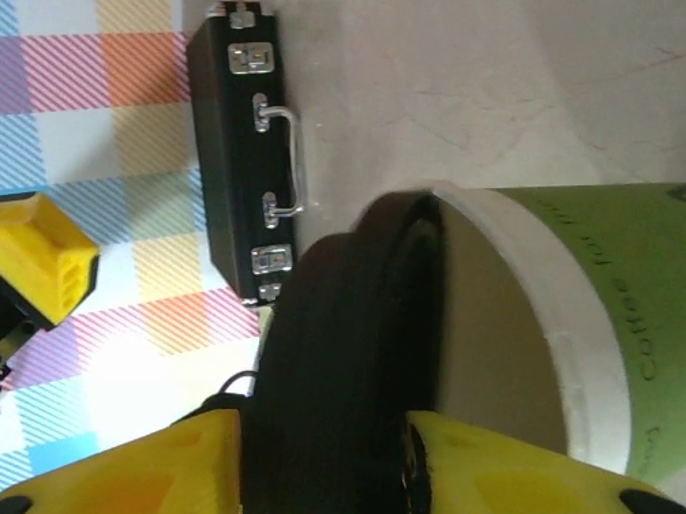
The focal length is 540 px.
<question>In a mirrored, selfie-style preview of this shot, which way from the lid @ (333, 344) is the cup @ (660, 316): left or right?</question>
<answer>left</answer>
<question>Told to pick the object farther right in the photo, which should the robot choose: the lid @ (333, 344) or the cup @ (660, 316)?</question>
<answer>the cup</answer>
